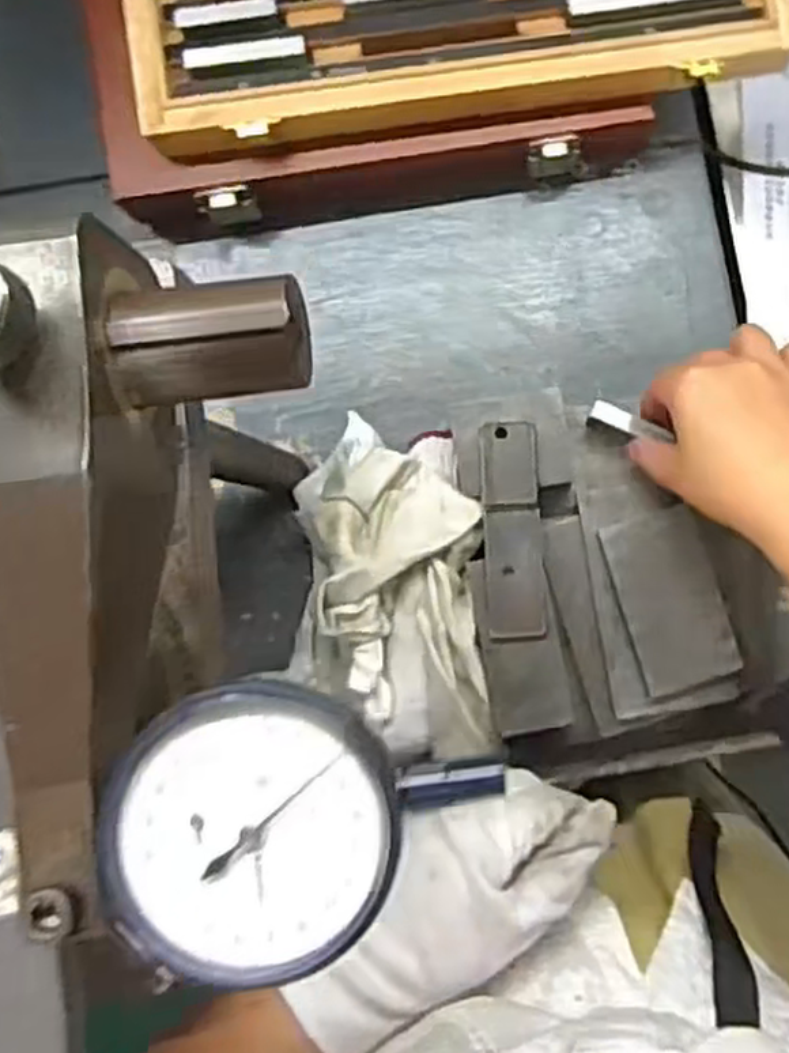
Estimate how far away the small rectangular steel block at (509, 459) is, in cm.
49.9
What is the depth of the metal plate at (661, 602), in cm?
50.9
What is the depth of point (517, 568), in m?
0.49
